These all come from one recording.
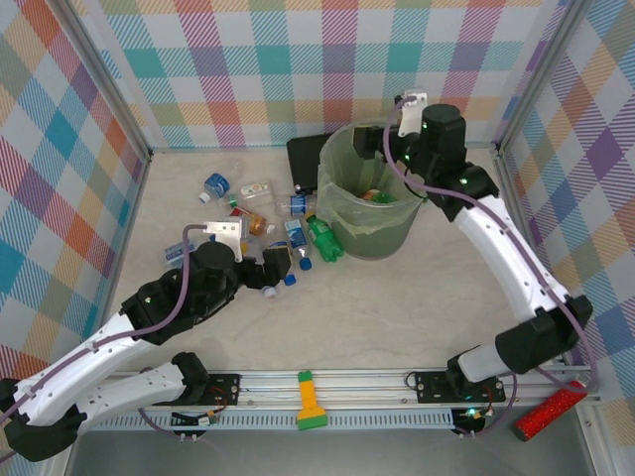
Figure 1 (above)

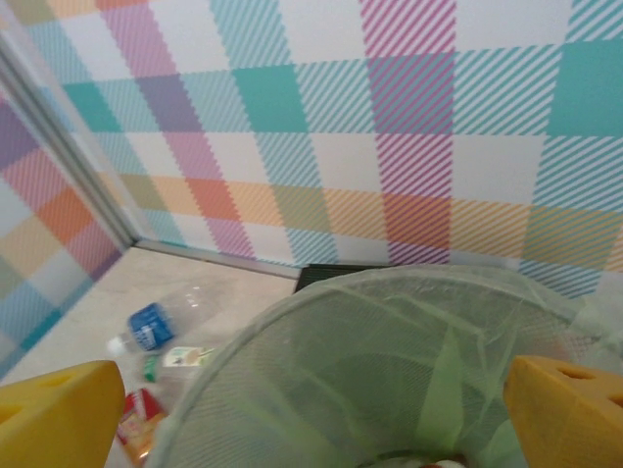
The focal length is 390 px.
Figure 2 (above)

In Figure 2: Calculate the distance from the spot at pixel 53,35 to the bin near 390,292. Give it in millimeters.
619 millimeters
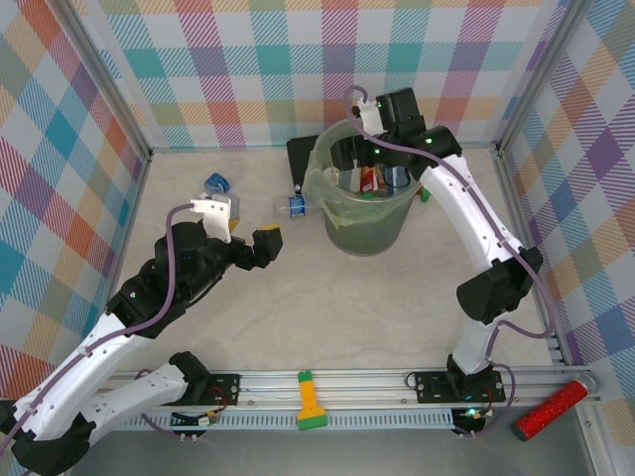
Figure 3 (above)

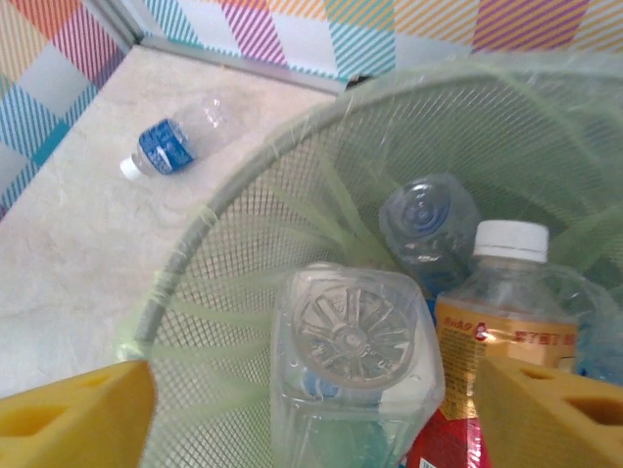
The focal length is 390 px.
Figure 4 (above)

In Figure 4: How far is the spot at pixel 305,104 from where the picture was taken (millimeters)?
531 millimeters
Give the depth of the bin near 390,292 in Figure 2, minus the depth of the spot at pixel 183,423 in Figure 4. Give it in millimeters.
114 millimeters
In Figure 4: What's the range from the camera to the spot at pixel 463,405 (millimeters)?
158 millimeters
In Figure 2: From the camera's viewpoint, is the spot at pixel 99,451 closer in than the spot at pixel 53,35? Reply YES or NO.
YES
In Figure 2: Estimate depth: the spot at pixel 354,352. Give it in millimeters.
298 millimeters
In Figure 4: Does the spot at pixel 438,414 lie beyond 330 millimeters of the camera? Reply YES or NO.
NO
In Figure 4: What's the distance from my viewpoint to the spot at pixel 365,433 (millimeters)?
148 millimeters
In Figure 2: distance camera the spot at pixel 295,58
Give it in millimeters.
432 millimeters
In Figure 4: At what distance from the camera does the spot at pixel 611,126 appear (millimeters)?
143 millimeters
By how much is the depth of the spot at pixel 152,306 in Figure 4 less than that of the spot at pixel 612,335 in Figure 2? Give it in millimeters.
43 millimeters
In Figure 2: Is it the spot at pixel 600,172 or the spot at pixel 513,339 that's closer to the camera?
The spot at pixel 513,339
